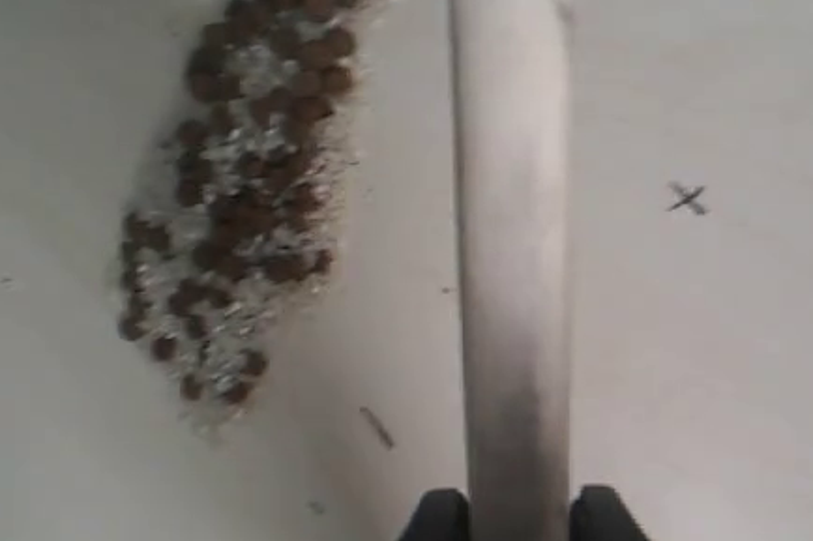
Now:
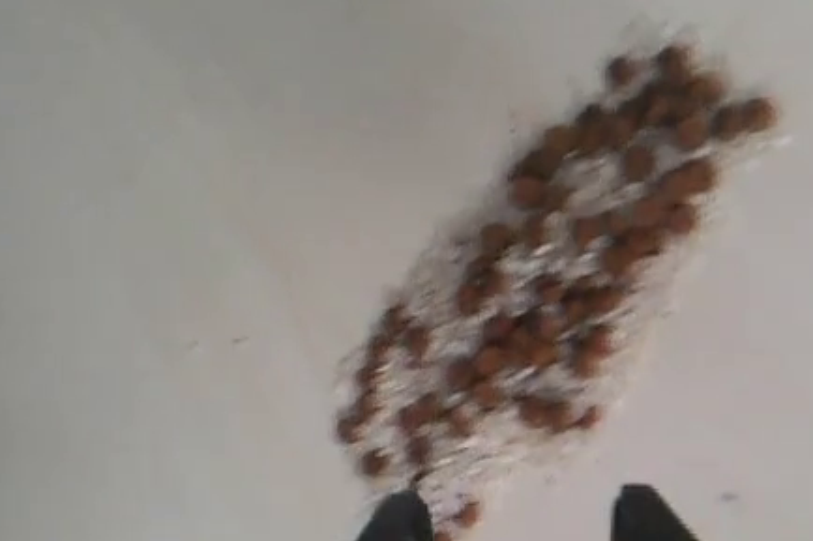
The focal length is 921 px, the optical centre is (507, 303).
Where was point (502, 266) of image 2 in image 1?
[207, 156]
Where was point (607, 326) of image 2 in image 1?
[310, 184]
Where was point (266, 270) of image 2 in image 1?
[6, 215]
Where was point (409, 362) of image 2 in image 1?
[160, 257]
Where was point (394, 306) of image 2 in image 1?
[129, 214]
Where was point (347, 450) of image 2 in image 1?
[137, 344]
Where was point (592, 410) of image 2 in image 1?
[323, 254]
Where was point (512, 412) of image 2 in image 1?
[259, 275]
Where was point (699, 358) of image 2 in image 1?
[384, 188]
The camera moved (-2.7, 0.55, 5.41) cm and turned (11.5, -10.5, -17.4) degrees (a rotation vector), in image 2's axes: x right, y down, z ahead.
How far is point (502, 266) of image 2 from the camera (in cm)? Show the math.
Match in image 1: (207, 156)
Lens distortion: small
Corrected for the turn = (207, 156) rotated by (-11.5, 10.5, 17.4) degrees = (414, 288)
Disparity in x = 414 − 502 = -88 px
Pixels from centre = 414 − 507 = -93 px
Depth = (focal length × move right − pixels from centre × move ahead) / disparity = (921 × (-2.7) − (-93) × 5.41) / (-88) = (-2486.7 − (-503.13)) / (-88) = -1983.57 / (-88) = 22.5 cm
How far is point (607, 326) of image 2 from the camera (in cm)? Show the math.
Match in image 1: (310, 184)
Lens distortion: small
Corrected for the turn = (310, 184) rotated by (-11.5, 10.5, 17.4) degrees = (496, 341)
Disparity in x = 496 − 607 = -111 px
Pixels from centre = 496 − 507 = -11 px
Depth = (focal length × move right − pixels from centre × move ahead) / disparity = (921 × (-2.7) − (-11) × 5.41) / (-111) = (-2486.7 − (-59.51)) / (-111) = -2427.19 / (-111) = 21.9 cm
